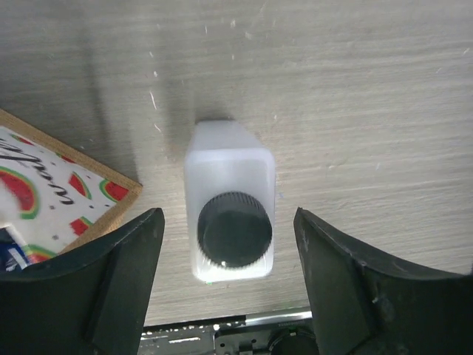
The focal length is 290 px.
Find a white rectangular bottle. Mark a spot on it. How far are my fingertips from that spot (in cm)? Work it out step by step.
Where the fingertips would meet: pixel (228, 215), depth ~ 14.9 cm
White rectangular bottle: pixel (229, 166), depth ~ 13.8 cm
Ahead = object depth - fingertip depth = 13.8 - 14.9 = -1.1 cm
Right of the fingertips ~ 0.1 cm
Down from the fingertips ~ -2.4 cm
Distance = sqrt(ahead**2 + right**2 + down**2) = sqrt((-1.1)**2 + 0.1**2 + (-2.4)**2) = 2.6 cm
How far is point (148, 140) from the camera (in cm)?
29.2
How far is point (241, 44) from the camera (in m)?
0.274
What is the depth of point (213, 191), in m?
0.139
